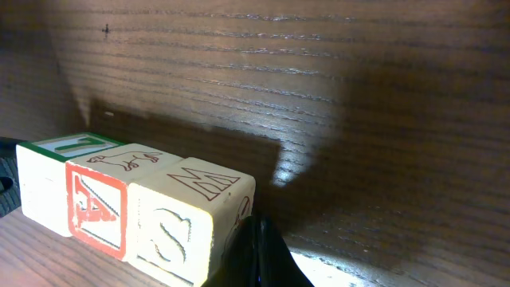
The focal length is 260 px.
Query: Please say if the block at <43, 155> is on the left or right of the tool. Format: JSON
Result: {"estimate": "left"}
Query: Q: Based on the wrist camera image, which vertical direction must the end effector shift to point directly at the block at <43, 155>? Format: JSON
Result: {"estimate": "up"}
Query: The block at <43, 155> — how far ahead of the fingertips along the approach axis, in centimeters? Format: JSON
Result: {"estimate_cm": 1.2}
